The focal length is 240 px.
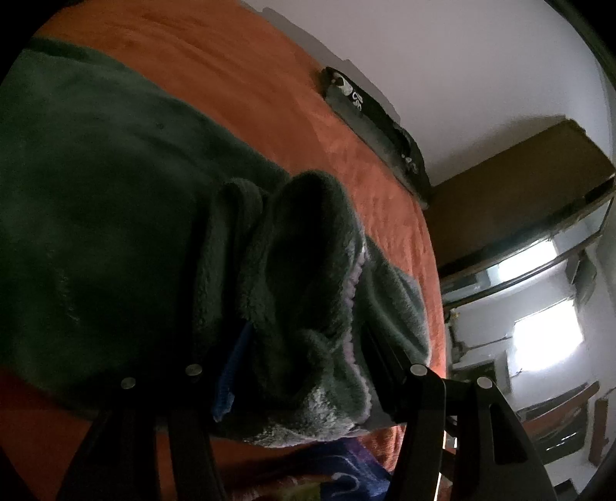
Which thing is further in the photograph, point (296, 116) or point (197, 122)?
point (296, 116)

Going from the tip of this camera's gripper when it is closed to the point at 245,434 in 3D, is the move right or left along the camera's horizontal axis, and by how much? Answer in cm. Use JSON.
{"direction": "left", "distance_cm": 2.8}

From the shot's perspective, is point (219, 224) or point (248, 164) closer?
point (219, 224)

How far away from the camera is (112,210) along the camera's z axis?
0.106 meters

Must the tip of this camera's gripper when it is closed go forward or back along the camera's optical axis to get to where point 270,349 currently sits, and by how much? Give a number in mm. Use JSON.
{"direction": "back", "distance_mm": 30}

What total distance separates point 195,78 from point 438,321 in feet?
2.294

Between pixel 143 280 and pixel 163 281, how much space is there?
13mm

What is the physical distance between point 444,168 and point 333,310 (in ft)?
5.338

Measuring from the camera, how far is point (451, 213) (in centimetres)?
124.8

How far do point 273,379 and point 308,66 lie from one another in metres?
0.795

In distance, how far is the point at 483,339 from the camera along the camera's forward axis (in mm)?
2066

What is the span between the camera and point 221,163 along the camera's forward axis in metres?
0.179

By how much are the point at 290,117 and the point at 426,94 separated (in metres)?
1.074

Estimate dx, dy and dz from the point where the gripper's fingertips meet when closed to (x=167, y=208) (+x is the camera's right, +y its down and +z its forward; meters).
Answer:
(-0.091, -0.069, 0.004)

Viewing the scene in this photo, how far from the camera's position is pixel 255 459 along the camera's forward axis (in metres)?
0.124

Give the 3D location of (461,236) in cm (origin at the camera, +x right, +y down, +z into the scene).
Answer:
(90.7, -14.2, 116.6)

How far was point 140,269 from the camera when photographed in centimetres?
11.3

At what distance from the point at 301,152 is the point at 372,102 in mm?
535

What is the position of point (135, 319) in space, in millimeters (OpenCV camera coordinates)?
(-93, 32, 102)

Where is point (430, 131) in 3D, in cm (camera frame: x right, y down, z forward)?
(72.3, -75.0, 108.8)

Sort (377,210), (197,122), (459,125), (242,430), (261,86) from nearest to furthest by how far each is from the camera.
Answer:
(242,430)
(197,122)
(261,86)
(377,210)
(459,125)

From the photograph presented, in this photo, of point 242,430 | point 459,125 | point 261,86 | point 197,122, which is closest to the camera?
point 242,430

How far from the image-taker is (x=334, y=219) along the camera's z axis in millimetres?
119

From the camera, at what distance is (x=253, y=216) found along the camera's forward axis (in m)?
0.139

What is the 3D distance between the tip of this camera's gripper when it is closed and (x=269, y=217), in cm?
6.4

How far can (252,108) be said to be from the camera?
0.874ft

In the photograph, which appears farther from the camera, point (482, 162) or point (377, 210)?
point (482, 162)
